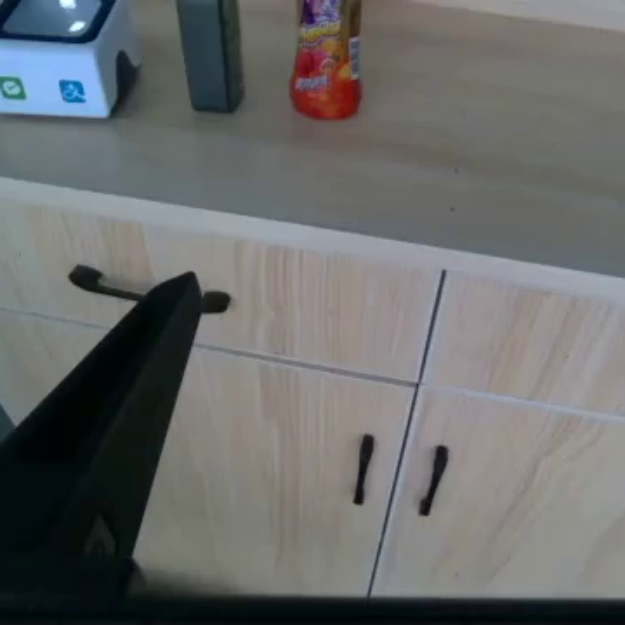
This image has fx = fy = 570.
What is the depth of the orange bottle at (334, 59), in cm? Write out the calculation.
Actual size ≈ 5.1 cm
Endpoints: (296, 59), (358, 60)
Size in the image = √((358 − 296)² + (60 − 59)²) = 62 px
Distance from the camera = focal length × actual size / size in the image = 570 × 5.1 / 62 = 46.9 cm
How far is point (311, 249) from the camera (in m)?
0.394
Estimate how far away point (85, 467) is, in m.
0.072
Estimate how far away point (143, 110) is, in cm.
48.2
